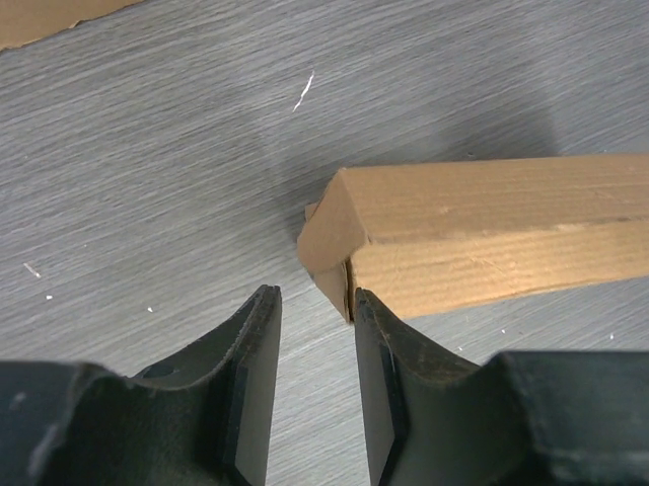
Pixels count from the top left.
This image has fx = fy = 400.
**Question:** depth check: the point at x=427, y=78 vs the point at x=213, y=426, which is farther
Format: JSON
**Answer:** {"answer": "point at x=427, y=78"}

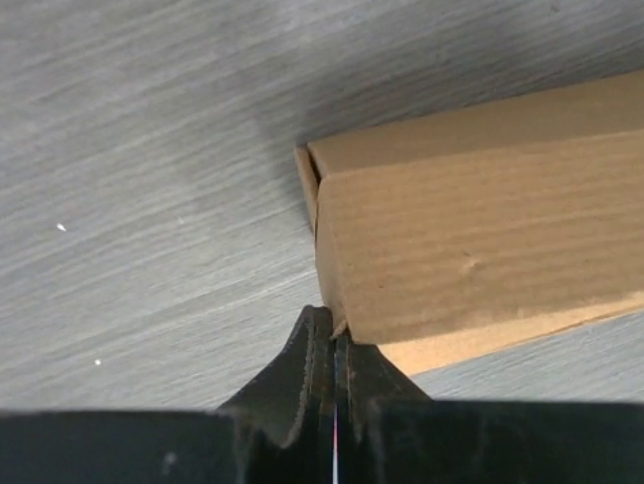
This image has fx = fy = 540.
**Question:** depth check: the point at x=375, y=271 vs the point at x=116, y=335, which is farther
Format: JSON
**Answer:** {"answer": "point at x=116, y=335"}

